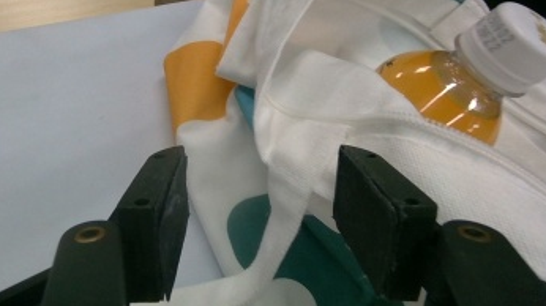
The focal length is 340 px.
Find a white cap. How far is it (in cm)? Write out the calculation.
Pixel: (510, 46)
Edges: (487, 15), (538, 82)
Span in the image = sqrt((538 - 487)^2 + (82 - 15)^2) = 84 px
Physical span ≈ 2.9 cm
Distance = focal length * physical span / span in the image = 340 * 2.9 / 84 = 11.7 cm
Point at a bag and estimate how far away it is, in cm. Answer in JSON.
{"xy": [357, 13], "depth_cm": 22.6}
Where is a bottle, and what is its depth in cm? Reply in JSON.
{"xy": [455, 84], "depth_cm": 13.1}
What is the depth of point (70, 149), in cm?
21.7
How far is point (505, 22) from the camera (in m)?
0.114
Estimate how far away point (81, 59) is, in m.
0.255
